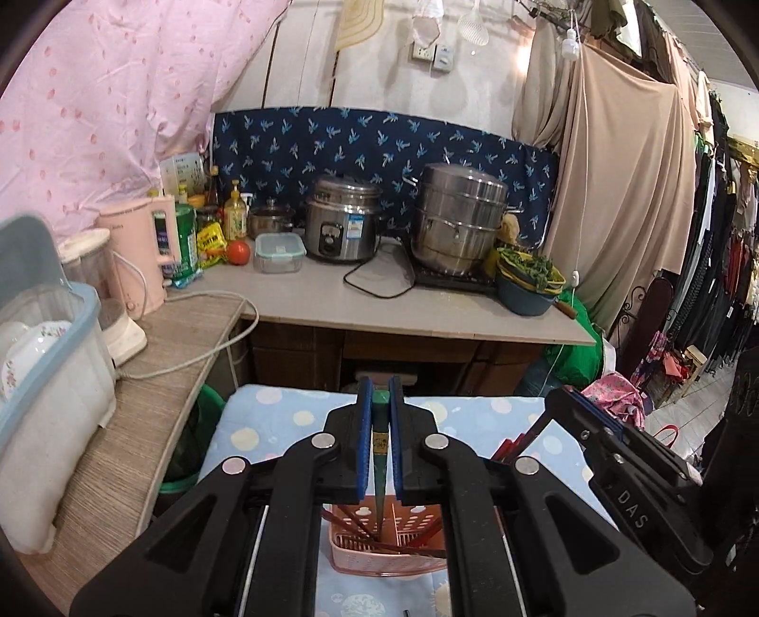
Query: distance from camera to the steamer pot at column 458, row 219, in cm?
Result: About 76.9 centimeters
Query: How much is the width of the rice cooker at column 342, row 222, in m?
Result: About 0.230 meters
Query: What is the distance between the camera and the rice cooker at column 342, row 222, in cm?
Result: About 84.0 centimeters
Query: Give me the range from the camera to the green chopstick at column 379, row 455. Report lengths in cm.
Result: About 11.4 centimeters
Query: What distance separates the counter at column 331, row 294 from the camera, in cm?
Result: About 75.8 centimeters
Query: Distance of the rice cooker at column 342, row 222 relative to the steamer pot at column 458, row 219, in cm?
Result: About 33.8 centimeters
